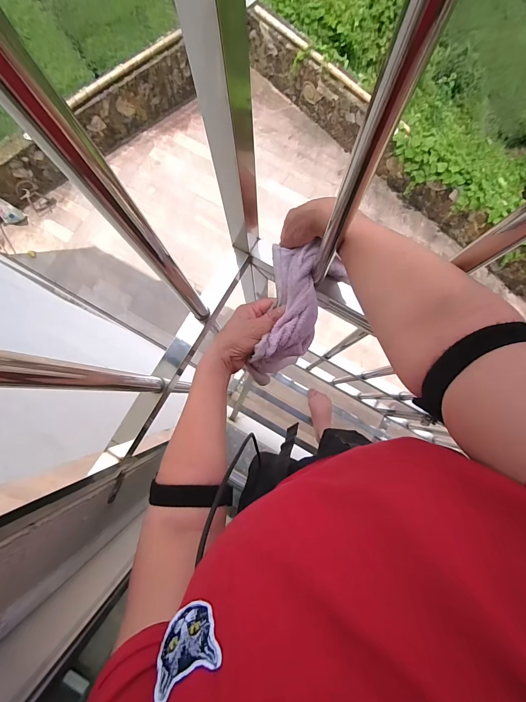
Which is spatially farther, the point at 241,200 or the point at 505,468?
the point at 241,200

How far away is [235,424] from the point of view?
1666 millimetres

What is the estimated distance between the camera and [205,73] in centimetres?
21.3

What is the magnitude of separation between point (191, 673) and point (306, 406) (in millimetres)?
1192

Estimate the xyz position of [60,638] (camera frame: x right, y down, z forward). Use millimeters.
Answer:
(-203, 288, 313)

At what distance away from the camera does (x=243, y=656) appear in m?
0.161

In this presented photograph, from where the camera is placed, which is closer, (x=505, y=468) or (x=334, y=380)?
(x=505, y=468)

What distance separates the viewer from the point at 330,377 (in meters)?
1.266

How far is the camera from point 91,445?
0.511 meters

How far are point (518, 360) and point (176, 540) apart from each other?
1.012 feet

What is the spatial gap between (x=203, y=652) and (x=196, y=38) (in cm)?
35.6

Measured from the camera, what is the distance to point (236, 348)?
405mm

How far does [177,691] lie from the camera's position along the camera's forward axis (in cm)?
15.7

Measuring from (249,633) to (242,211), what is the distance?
36.7 centimetres

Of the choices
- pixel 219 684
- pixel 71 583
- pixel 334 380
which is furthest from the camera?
pixel 334 380

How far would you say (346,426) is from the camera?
1.235 meters

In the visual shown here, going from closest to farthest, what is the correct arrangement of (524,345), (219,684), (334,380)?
(219,684) < (524,345) < (334,380)

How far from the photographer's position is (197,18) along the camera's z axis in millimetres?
184

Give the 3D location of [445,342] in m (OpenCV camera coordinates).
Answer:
(0.125, -0.006, 0.214)

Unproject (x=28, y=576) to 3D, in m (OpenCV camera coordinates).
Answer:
(-0.242, 0.232, 0.322)

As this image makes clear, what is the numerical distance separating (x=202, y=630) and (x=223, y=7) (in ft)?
1.151

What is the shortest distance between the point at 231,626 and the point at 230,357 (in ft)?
0.894

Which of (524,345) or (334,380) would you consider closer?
(524,345)
